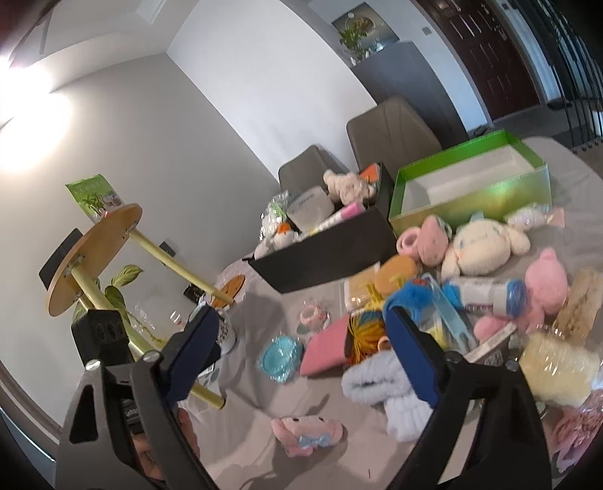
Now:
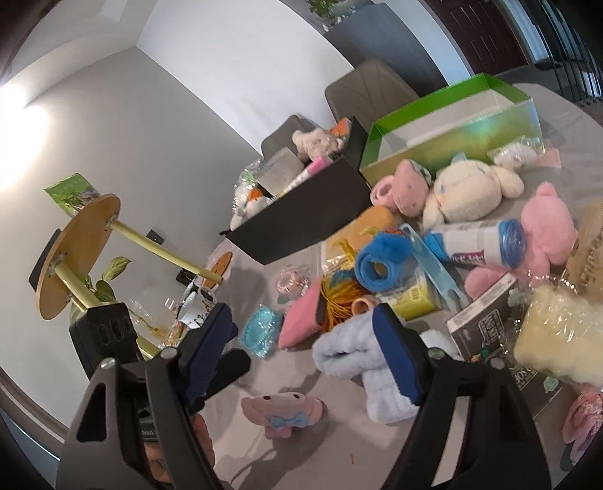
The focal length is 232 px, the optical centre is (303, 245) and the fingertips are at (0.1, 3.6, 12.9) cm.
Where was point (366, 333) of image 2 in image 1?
[396, 366]
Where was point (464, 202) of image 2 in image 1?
[479, 259]
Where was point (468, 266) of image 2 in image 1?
[478, 314]
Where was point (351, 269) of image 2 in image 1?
[377, 310]
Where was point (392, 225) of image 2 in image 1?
[415, 273]
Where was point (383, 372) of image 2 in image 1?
[405, 399]
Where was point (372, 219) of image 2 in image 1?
[398, 267]
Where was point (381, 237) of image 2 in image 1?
[410, 287]
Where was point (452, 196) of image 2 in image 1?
[469, 252]
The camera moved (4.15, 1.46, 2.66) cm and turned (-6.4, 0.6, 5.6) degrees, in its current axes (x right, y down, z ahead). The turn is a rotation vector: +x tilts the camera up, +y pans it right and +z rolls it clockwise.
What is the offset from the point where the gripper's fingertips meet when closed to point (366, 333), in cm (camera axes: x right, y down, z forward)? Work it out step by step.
In image 1: (396, 366)
Lens distortion: too large to triangulate
Estimated depth ≈ 15.8 cm
Right of the camera ≈ 4.6 cm
Down from the camera ≈ 6.5 cm
From the fingertips = (right, down, depth) − fingertips = (4.6, 6.5, 15.8) − (0.1, 3.6, 12.9) = (4.5, 2.9, 2.9) cm
Between the fingers? no
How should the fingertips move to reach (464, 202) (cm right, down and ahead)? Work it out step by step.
In image 1: (479, 259)
Lens distortion: too large to triangulate
Estimated depth ≈ 18.7 cm
Right of the camera ≈ 15.9 cm
Down from the camera ≈ -4.2 cm
From the fingertips = (right, down, depth) − fingertips = (15.9, -4.2, 18.7) − (0.1, 3.6, 12.9) = (15.8, -7.8, 5.8) cm
Between the fingers? no
